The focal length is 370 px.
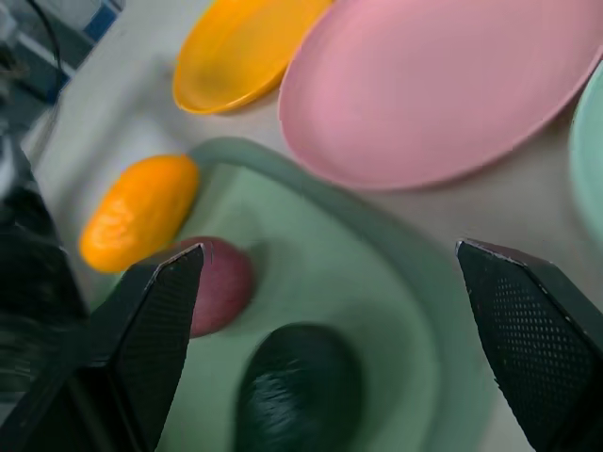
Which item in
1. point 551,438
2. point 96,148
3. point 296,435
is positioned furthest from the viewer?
point 96,148

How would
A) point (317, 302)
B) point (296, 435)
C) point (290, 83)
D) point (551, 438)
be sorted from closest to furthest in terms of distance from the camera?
point (551, 438)
point (296, 435)
point (317, 302)
point (290, 83)

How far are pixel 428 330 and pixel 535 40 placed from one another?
0.524ft

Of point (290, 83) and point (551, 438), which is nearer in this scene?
point (551, 438)

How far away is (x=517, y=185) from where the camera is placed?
17.1 centimetres

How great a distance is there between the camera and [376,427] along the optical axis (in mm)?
165

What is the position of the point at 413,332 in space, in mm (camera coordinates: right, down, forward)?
(55, 50, 174)

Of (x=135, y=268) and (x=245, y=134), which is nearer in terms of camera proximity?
(x=135, y=268)

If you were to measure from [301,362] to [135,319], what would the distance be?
111mm

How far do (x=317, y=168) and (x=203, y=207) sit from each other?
108 mm

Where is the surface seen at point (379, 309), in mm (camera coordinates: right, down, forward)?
(41, 42, 188)

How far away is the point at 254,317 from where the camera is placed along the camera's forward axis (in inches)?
8.98

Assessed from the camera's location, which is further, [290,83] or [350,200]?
[290,83]

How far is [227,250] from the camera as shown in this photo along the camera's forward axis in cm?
23.0

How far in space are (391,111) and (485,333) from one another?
0.176 metres

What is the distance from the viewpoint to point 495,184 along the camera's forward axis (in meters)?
0.177

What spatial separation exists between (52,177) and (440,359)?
55.6cm

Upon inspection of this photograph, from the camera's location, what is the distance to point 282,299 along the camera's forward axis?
0.731 feet

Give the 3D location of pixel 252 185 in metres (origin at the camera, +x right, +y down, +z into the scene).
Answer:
(-0.033, -0.029, 0.274)

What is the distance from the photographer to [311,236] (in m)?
0.229

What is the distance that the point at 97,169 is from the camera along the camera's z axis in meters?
0.446

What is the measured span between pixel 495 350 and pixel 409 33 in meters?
0.233

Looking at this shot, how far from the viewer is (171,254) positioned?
82 mm
